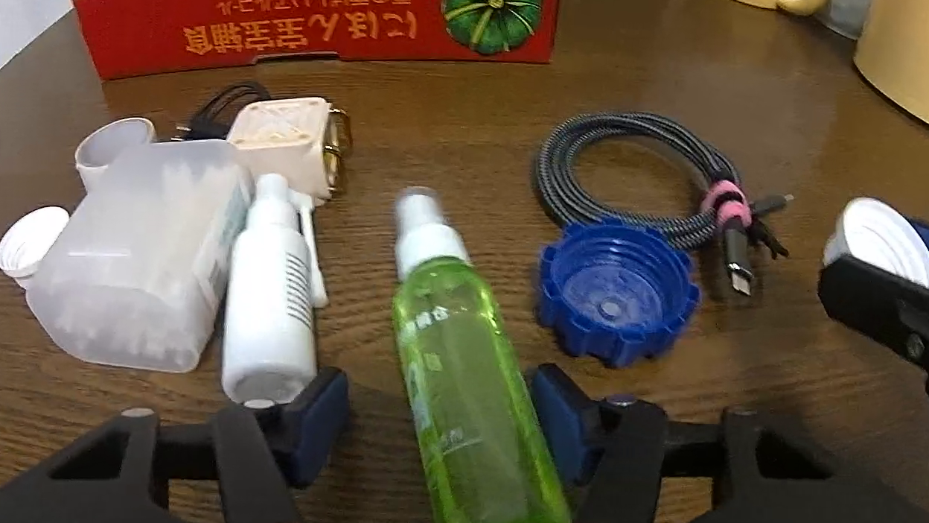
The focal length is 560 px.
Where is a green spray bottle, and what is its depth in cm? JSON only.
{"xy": [486, 459], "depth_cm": 11.8}
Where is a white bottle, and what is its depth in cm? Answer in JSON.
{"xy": [271, 277], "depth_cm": 17.4}
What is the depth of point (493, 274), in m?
0.21
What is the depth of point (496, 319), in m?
0.15
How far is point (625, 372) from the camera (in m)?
0.17
